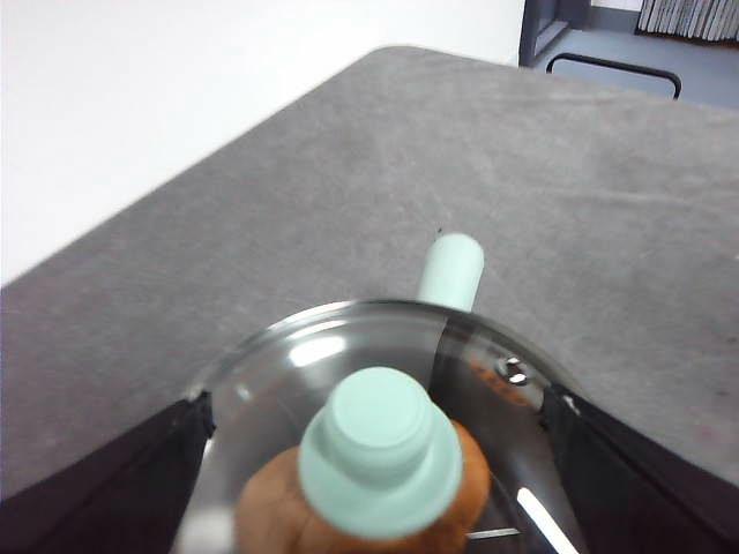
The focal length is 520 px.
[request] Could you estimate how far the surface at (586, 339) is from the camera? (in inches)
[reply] 15 in.
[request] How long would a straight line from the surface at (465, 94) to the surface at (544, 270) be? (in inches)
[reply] 13 in.
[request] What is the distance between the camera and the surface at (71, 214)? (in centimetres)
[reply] 49 cm.
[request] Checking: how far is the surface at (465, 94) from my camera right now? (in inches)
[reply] 27 in.
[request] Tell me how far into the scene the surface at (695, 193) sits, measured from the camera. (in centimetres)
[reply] 51 cm.
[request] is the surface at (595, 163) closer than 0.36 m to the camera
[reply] No.
